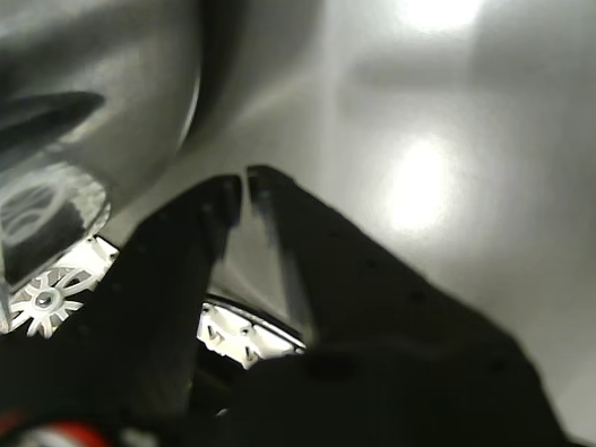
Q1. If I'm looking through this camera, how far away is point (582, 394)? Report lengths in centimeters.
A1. 14.3 centimeters

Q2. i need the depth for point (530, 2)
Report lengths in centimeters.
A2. 9.1 centimeters

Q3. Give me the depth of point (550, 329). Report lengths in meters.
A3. 0.139 meters

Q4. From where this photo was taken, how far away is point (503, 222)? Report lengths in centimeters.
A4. 13.0 centimeters

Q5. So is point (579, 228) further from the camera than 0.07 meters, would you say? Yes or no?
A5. Yes

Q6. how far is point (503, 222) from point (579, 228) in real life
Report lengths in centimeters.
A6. 2.4 centimeters

